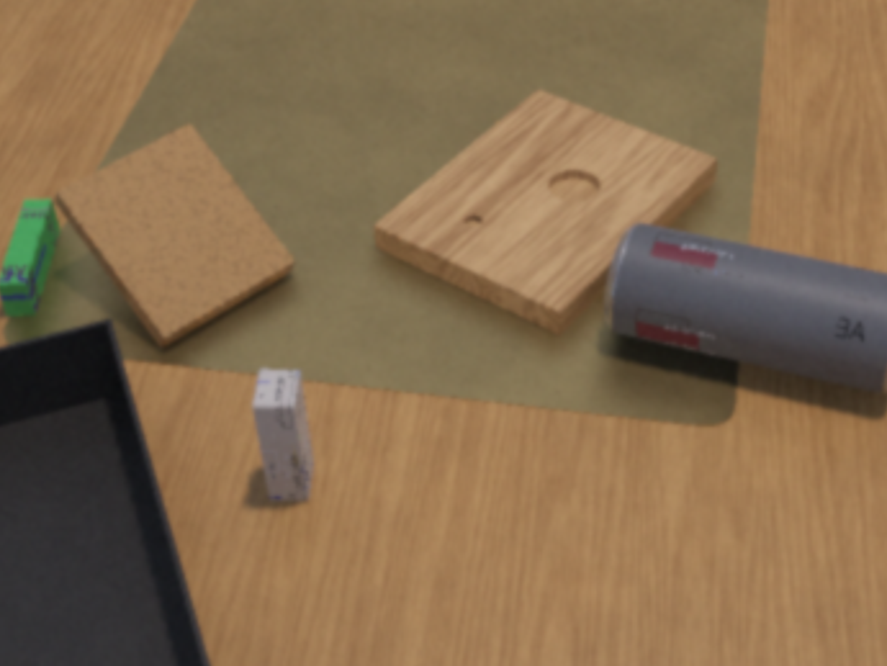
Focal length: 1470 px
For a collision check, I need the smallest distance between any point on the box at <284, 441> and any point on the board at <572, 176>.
13.3 centimetres
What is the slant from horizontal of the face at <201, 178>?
29 deg
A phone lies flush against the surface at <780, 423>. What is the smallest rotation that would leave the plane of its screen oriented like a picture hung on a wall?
90 deg
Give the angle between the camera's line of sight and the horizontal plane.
43 deg
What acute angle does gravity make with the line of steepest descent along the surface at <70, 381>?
0 deg
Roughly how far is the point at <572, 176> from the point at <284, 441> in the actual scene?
25.3 centimetres
